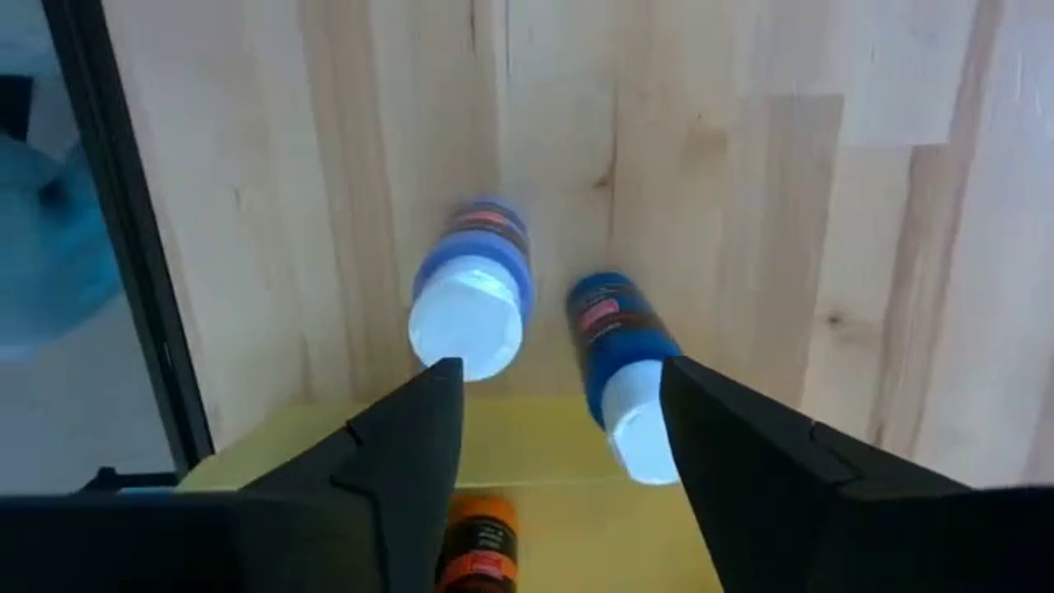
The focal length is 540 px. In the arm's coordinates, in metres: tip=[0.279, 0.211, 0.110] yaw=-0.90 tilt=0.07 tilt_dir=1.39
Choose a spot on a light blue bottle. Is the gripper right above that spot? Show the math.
Light blue bottle: pixel (470, 297)
Going straight down, the gripper lands at: (563, 250)
Offset right in the picture ≈ -0.024 m
Offset up in the picture ≈ 0.011 m (measured parallel to the ground, though from here the point appears below the landing spot)
Picture right, in the arm's axes = (cos(yaw), sin(yaw)) = (cos(-0.90), sin(-0.90)) = (0.622, -0.783)
Picture up, in the arm's axes = (-sin(yaw), cos(yaw)) = (0.783, 0.622)
Move = offset right · picture right + offset up · picture up = -0.024 · (0.622, -0.783) + 0.011 · (0.783, 0.622) = (-0.006, 0.026) m
Target = tip + move = (0.279, 0.211) + (-0.006, 0.026) = (0.273, 0.237) m
Distance to move = √((-0.006)² + 0.026²) = 0.027 m
Lined up (within 0.02 m)? 0.027 ≥ 0.02, so no
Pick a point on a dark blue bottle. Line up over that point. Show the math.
Dark blue bottle: pixel (623, 371)
Going straight down, the gripper lands at: (563, 250)
Offset right in the picture ≈ 0.015 m
Offset up in the picture ≈ -0.015 m
Picture right, in the arm's axes = (cos(yaw), sin(yaw)) = (cos(-0.90), sin(-0.90)) = (0.622, -0.783)
Picture up, in the arm's axes = (-sin(yaw), cos(yaw)) = (0.783, 0.622)
Move = offset right · picture right + offset up · picture up = 0.015 · (0.622, -0.783) + (-0.015) · (0.783, 0.622) = (-0.002, -0.021) m
Target = tip + move = (0.279, 0.211) + (-0.002, -0.021) = (0.277, 0.190) m
Distance to move = √((-0.002)² + (-0.021)²) = 0.021 m
Lined up to begin with (within 0.02 m)? 0.021 ≥ 0.02, so no
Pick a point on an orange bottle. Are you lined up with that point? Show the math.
Orange bottle: pixel (478, 544)
Going straight down, the gripper lands at: (563, 250)
Offset right in the picture ≈ -0.034 m
Offset up in the picture ≈ -0.127 m
Picture right, in the arm's axes = (cos(yaw), sin(yaw)) = (cos(-0.90), sin(-0.90)) = (0.622, -0.783)
Picture up, in the arm's axes = (-sin(yaw), cos(yaw)) = (0.783, 0.622)
Move = offset right · picture right + offset up · picture up = -0.034 · (0.622, -0.783) + (-0.127) · (0.783, 0.622) = (-0.121, -0.052) m
Target = tip + move = (0.279, 0.211) + (-0.121, -0.052) = (0.158, 0.159) m
Distance to move = √((-0.121)² + (-0.052)²) = 0.132 m
Lined up (within 0.02 m)? 0.132 ≥ 0.02, so no
